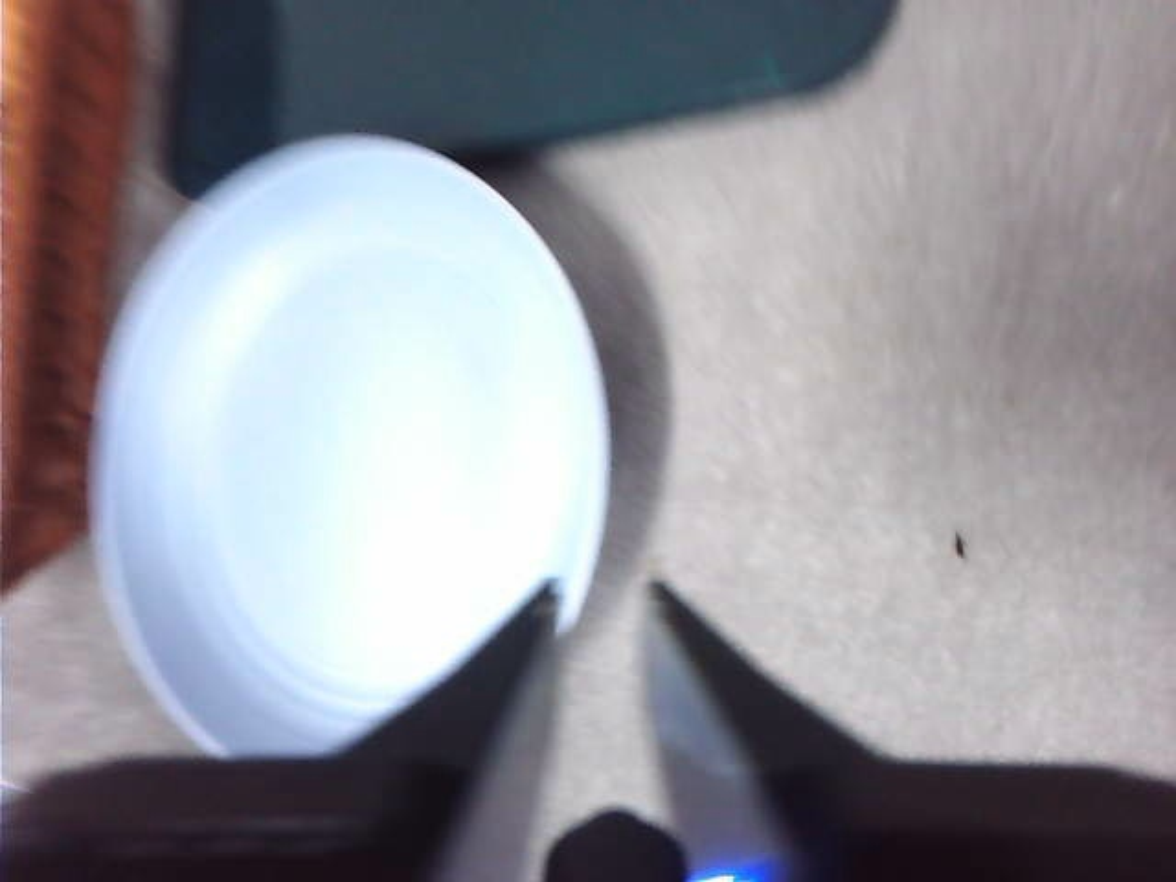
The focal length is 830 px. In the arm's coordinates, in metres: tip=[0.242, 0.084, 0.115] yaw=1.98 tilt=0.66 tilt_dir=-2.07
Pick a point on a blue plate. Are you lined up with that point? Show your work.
Blue plate: pixel (331, 425)
Going straight down, the gripper lands at: (778, 600)
Error right in the picture: about -0.151 m
Error up in the picture: about 0.054 m
Picture right, in the arm's axes = (cos(yaw), sin(yaw)) = (cos(1.98), sin(1.98)) = (-0.398, 0.917)
Picture up, in the arm's axes = (-sin(yaw), cos(yaw)) = (-0.917, -0.398)
Move = error right * picture right + error up * picture up = -0.151 * (-0.398, 0.917) + 0.054 * (-0.917, -0.398) = (0.011, -0.160) m
New position = tip + move = (0.242, 0.084) + (0.011, -0.160) = (0.253, -0.076) m
Distance to move = sqrt(0.011^2 + (-0.160)^2) = 0.160 m
Lined up (within 0.02 m)? 0.160 >= 0.02, so no
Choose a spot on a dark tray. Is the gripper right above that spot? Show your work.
Dark tray: pixel (550, 72)
Going straight down, the gripper lands at: (778, 600)
Error right in the picture: about -0.063 m
Error up in the picture: about 0.157 m
Picture right, in the arm's axes = (cos(yaw), sin(yaw)) = (cos(1.98), sin(1.98)) = (-0.398, 0.917)
Picture up, in the arm's axes = (-sin(yaw), cos(yaw)) = (-0.917, -0.398)
Move = error right * picture right + error up * picture up = -0.063 * (-0.398, 0.917) + 0.157 * (-0.917, -0.398) = (-0.119, -0.120) m
New position = tip + move = (0.242, 0.084) + (-0.119, -0.120) = (0.123, -0.036) m
Distance to move = sqrt((-0.119)^2 + (-0.120)^2) = 0.169 m
Lined up (within 0.02 m)? 0.169 >= 0.02, so no
